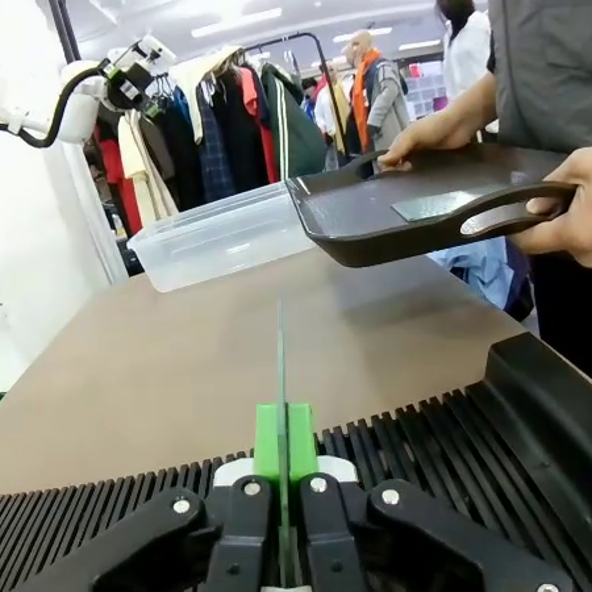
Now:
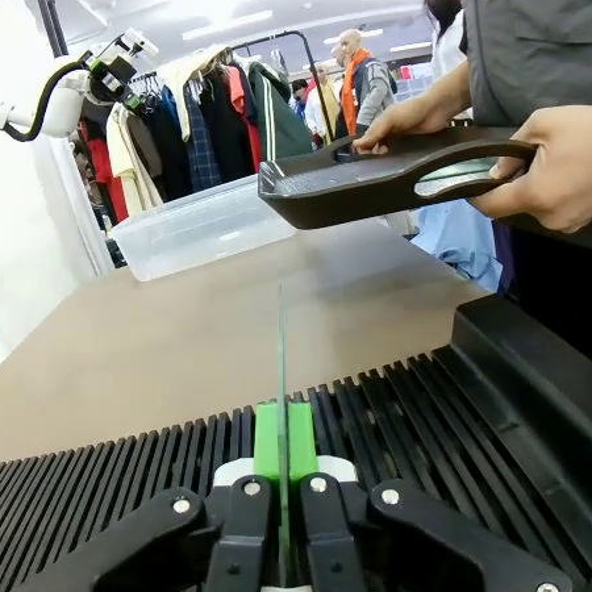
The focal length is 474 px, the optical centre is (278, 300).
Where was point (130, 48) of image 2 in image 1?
[148, 54]
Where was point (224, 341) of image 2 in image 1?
[253, 363]
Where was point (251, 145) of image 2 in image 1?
[264, 147]
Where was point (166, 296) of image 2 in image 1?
[188, 310]
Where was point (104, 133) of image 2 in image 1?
[116, 134]
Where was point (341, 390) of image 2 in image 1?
[379, 424]
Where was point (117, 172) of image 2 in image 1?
[129, 174]
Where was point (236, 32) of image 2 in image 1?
[246, 30]
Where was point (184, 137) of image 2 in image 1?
[197, 139]
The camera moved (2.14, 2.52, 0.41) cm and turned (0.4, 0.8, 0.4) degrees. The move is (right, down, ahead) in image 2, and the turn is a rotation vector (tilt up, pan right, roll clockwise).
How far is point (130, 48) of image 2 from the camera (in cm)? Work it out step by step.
Same point in image 1: (148, 54)
Lens distortion: too large to triangulate
Estimated depth ≈ 79.3 cm
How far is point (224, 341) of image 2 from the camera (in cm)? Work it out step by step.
Same point in image 1: (253, 363)
Lens distortion: small
Corrected for the turn = (253, 363) rotated by (-0.4, -0.8, -0.4) degrees = (247, 367)
Shift in y = 367 - 341 = 26 px
Pixels from centre = 367 - 300 = 67 px
Depth = (focal length × move down - pixels from centre × move ahead) / shift = (474 × 2.52 - 67 × 0.41) / 26 = (1194.48 - 27.47) / 26 = 1167.01 / 26 = 44.9 cm
